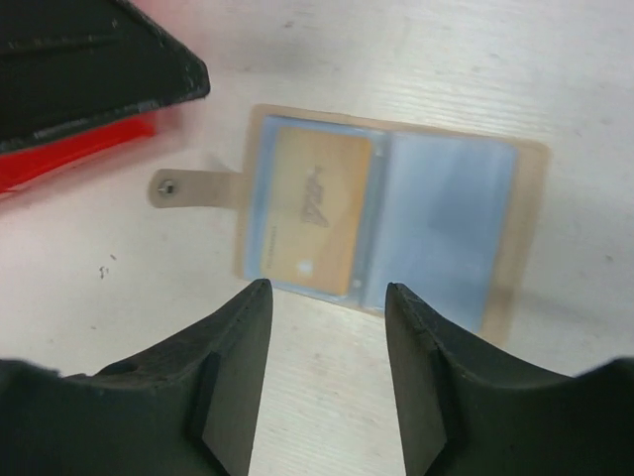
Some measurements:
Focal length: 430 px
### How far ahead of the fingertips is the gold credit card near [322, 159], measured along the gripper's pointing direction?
10.4 cm.

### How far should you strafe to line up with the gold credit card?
0.4 cm left.

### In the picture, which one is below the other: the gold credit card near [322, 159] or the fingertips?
The fingertips.

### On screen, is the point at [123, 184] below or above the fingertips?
Above.

